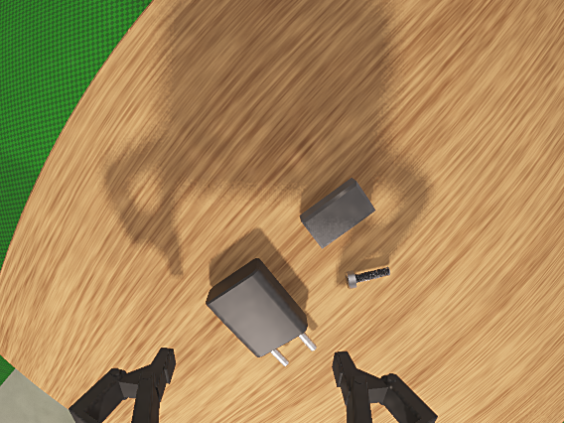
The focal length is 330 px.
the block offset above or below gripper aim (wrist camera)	6.7 cm up
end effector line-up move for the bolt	5.8 cm right / 3.1 cm up
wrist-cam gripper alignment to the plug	0.3 cm right / 1.8 cm up
